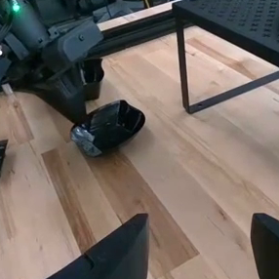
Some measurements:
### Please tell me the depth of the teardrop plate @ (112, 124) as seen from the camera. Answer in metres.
0.371 metres

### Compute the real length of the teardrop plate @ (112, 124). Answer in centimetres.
8.4 centimetres

